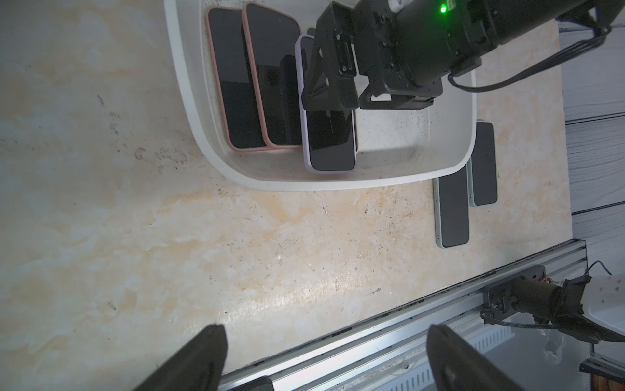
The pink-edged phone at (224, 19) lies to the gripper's left.
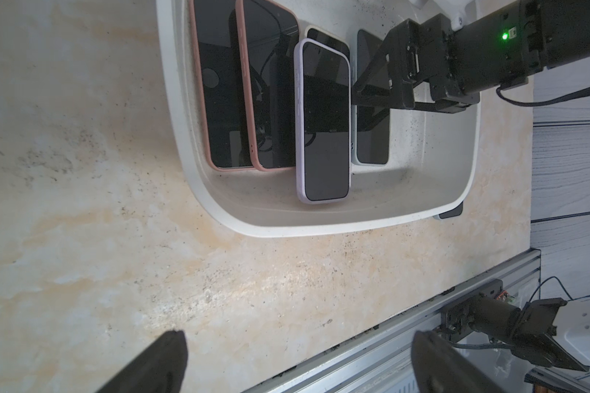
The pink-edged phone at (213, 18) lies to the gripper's left.
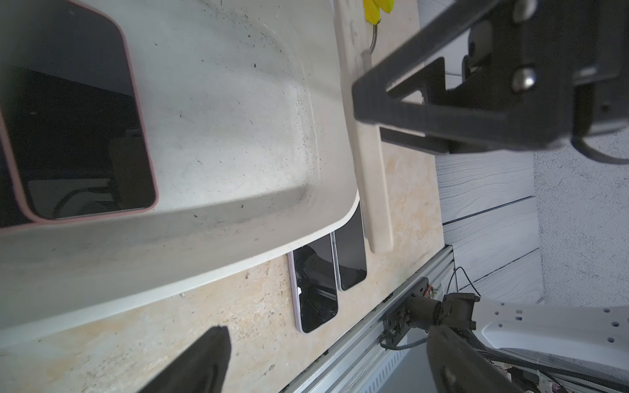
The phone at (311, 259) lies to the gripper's left.
